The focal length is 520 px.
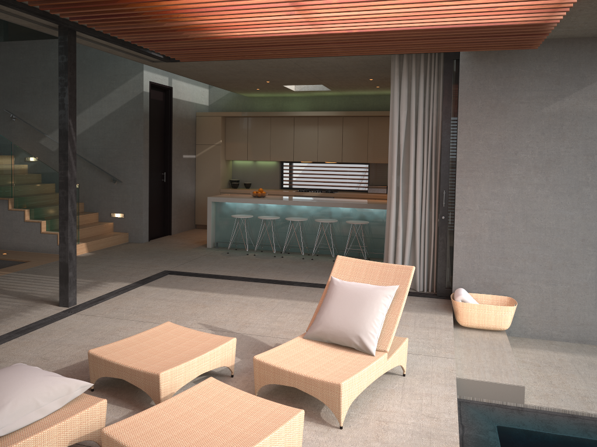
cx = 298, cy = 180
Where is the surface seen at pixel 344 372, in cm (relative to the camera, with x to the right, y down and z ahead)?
(29, 123, 329)

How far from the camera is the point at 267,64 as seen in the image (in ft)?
24.3

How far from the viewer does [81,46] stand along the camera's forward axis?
963cm

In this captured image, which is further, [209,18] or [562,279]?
[562,279]

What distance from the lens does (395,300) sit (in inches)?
153

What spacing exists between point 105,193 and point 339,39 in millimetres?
6399

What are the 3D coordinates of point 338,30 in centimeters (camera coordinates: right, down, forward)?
(35, -132, 454)

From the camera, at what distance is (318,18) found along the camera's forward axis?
423 cm

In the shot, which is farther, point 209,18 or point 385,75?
point 385,75

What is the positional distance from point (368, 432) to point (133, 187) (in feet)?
24.1

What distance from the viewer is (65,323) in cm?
499

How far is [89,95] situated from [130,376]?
24.5 ft

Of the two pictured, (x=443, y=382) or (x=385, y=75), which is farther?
(x=385, y=75)

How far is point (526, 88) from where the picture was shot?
18.3 ft

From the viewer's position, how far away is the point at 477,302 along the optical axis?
5.80 metres

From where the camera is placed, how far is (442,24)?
4.28m

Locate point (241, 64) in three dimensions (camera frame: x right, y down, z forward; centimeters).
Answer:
(-82, -167, 745)

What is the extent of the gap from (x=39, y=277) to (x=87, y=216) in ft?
9.12

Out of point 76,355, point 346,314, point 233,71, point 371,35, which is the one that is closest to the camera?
point 346,314

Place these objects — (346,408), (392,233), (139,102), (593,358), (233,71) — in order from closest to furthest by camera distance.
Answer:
(346,408) < (593,358) < (392,233) < (233,71) < (139,102)

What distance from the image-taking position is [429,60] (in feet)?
20.5

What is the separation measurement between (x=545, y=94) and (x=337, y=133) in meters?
5.45

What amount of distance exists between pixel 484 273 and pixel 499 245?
1.19 feet
